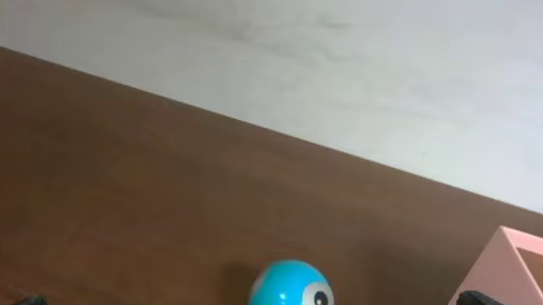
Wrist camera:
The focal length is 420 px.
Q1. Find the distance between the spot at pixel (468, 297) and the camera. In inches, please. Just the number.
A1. 3.6

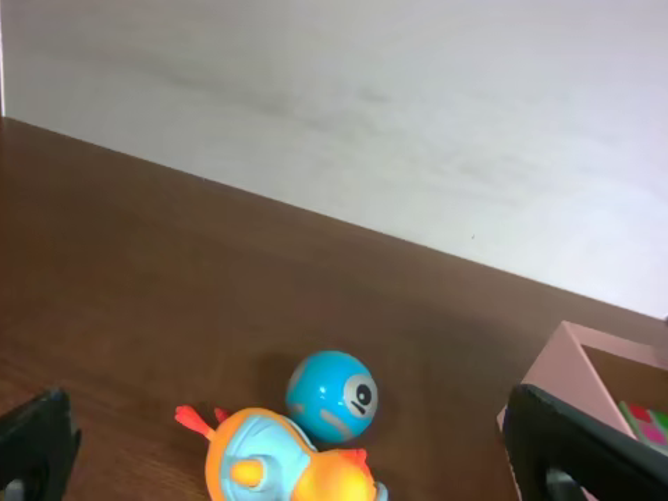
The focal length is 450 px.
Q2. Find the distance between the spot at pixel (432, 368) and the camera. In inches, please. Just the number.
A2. 15.9

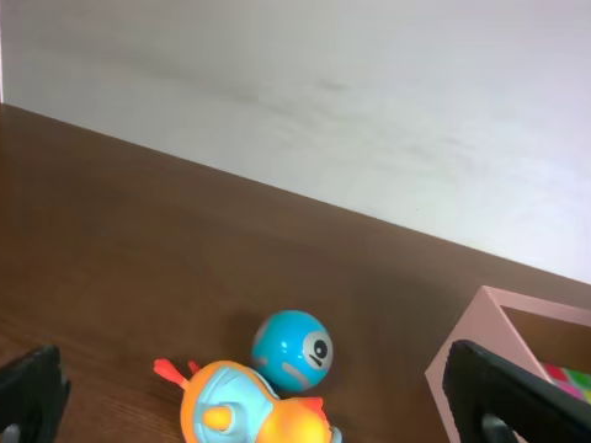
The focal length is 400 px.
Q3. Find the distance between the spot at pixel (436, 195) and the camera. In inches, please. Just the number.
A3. 24.0

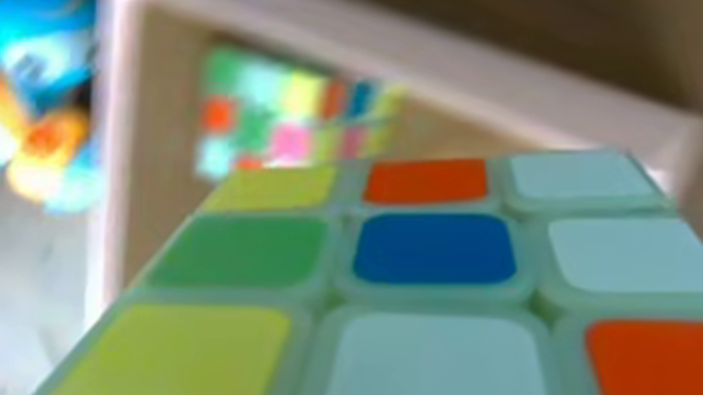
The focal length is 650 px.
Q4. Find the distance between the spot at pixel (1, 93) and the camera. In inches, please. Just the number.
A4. 15.3

